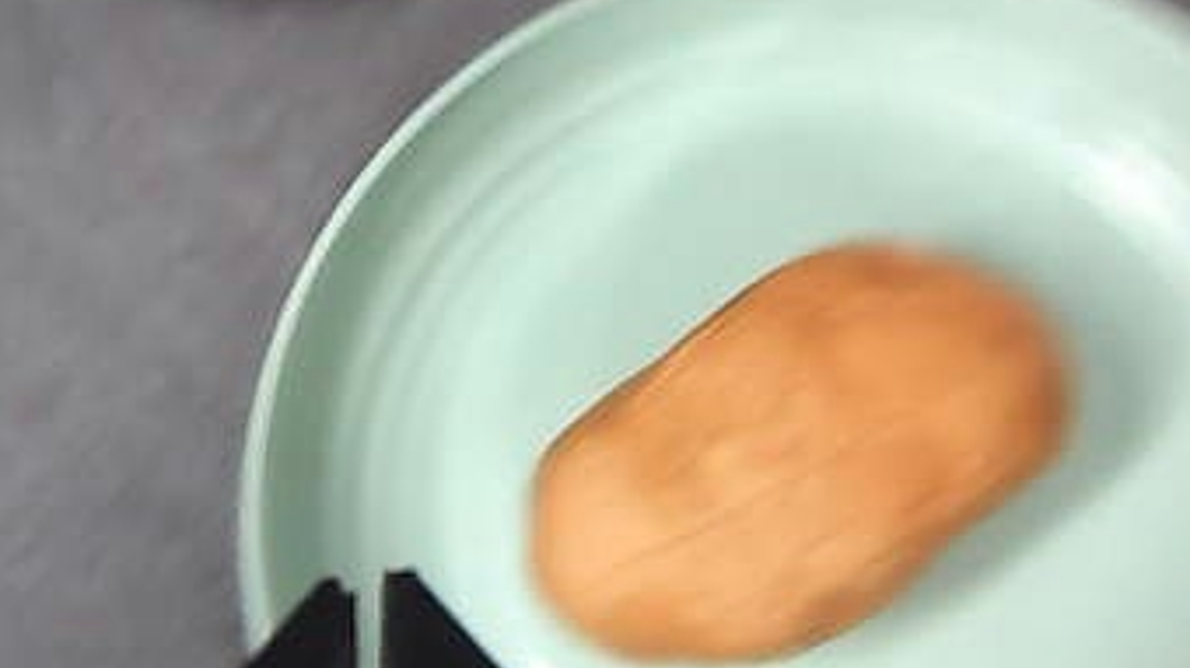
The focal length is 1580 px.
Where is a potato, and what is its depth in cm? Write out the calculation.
Position in the image: (778, 473)
Opposite edges: (577, 625), (1019, 293)
Size in the image = sqrt((1019 - 577)^2 + (625 - 293)^2) = 553 px
Physical size: about 8.7 cm
Distance = focal length * physical size / size in the image = 1580 * 8.7 / 553 = 24.9 cm
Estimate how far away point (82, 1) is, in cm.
37.7
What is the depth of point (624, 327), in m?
0.309
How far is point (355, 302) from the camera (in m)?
0.312
